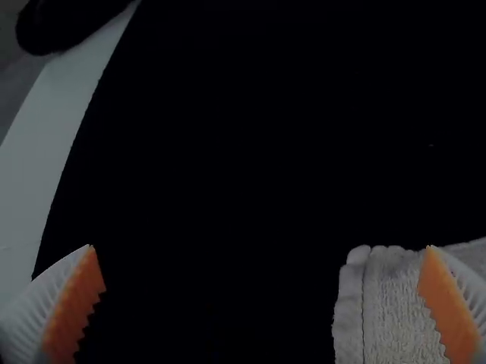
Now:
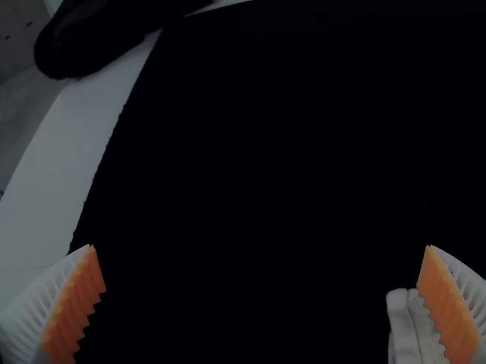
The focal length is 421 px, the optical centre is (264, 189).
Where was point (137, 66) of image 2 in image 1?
[120, 32]
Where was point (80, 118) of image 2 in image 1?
[62, 88]
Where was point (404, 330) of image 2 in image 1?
[415, 289]
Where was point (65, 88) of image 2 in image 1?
[48, 64]
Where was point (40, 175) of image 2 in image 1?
[22, 149]
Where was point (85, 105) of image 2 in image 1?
[67, 75]
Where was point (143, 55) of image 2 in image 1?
[126, 21]
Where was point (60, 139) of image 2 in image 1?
[42, 111]
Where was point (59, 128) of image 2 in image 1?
[42, 101]
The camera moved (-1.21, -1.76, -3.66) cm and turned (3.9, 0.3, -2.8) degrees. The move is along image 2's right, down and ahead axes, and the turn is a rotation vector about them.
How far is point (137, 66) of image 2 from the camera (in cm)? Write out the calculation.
Match in image 1: (120, 32)
Lens distortion: too large to triangulate
Estimated depth ~ 65.8 cm
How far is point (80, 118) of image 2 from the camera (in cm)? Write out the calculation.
Match in image 1: (62, 88)
Lens distortion: too large to triangulate
Estimated depth ~ 58.2 cm
